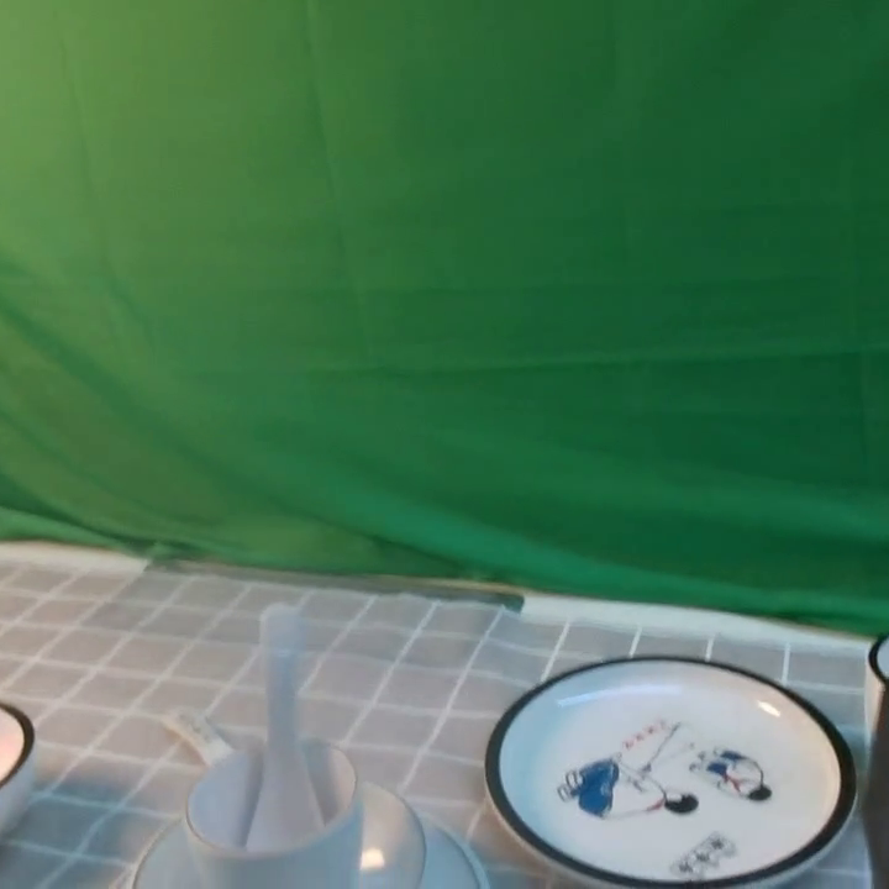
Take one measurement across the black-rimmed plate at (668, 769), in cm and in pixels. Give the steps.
Physical size ≈ 18.8 cm
Edges: (485, 771), (852, 771)
Apparent size = 852 − 485 = 367 px
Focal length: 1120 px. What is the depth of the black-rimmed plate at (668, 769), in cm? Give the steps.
Depth = focal length × physical size ÷ apparent size = 1120 × 18.8 ÷ 367 = 57.4 cm
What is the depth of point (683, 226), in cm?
67.9
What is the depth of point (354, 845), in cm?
47.1
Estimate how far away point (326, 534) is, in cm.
82.1
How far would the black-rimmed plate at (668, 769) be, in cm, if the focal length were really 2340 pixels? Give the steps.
Depth = focal length × physical size ÷ apparent size = 2340 × 18.8 ÷ 367 = 119.9 cm
